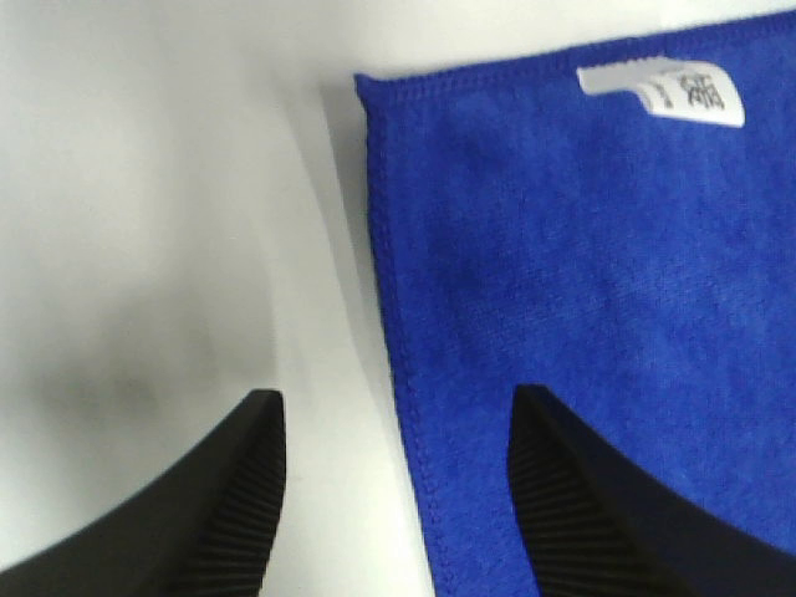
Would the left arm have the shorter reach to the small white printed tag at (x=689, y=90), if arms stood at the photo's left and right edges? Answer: no
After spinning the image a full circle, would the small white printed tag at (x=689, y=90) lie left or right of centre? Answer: right
